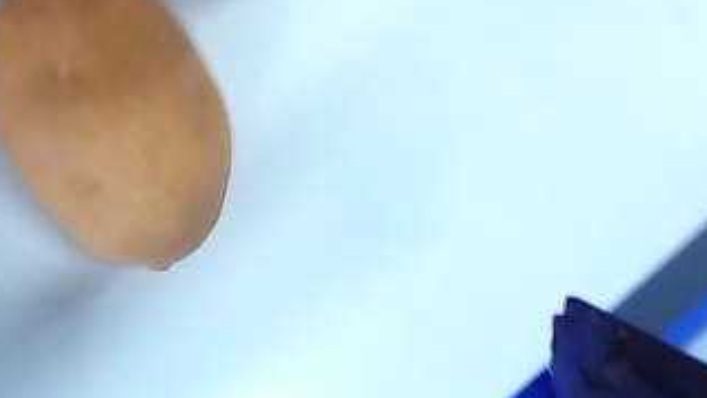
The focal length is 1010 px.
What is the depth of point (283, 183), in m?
0.313
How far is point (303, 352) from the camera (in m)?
0.306
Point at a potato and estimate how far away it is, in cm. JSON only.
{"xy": [103, 107], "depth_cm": 25.0}
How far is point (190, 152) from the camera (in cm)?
25.3
